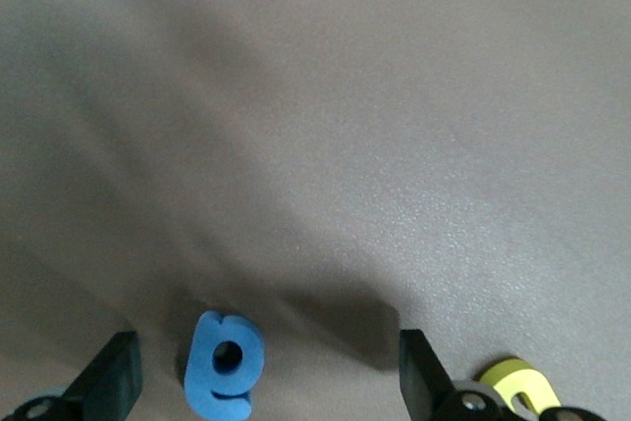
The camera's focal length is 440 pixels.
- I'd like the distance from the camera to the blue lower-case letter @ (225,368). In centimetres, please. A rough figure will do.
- In this image, the depth of the blue lower-case letter @ (225,368) is roughly 14 cm.
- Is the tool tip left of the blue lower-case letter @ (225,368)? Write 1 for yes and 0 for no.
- 0
